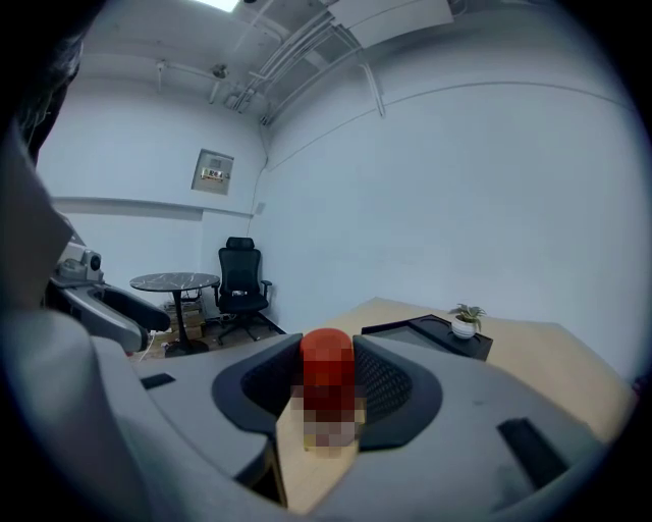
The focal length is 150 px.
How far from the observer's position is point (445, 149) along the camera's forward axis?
62.2 centimetres

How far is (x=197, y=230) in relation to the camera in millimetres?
1615

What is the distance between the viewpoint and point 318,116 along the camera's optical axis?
130.1 cm

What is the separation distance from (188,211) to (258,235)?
3.219 ft

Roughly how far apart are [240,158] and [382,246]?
7.377 ft

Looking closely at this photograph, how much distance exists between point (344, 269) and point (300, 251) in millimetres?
537

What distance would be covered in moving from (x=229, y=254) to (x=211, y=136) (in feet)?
5.437

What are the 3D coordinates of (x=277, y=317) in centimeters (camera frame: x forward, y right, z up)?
(174.6, -59.1, -72.6)

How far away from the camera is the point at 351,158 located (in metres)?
1.049

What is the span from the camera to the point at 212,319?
167.6 cm

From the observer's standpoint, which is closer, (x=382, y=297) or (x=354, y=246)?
(x=382, y=297)

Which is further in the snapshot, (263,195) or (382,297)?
(263,195)

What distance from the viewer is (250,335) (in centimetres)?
145.4

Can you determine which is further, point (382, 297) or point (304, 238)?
point (304, 238)

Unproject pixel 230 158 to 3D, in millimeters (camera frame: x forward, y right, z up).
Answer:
(1702, -1322, 1375)

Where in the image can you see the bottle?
[327, 357]

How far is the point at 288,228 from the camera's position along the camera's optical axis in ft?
5.165

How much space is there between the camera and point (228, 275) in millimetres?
1703
